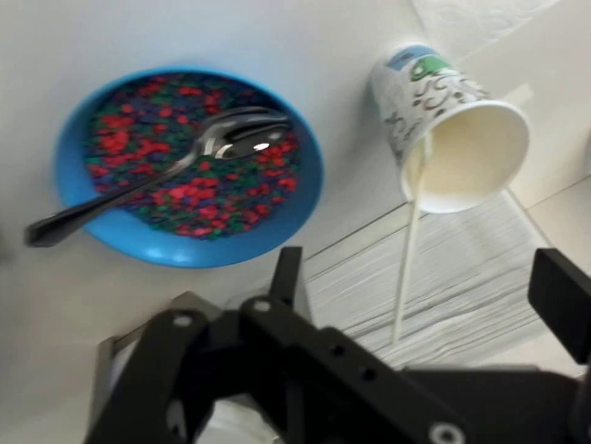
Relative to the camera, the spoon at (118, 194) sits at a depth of 32.2 centimeters.
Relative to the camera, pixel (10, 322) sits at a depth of 49.5 centimeters.
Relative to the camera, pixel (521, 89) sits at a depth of 38.1 centimeters.
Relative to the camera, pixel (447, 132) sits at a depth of 31.2 centimeters.
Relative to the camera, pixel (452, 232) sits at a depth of 44.1 centimeters.
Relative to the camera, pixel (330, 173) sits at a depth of 41.6 centimeters.
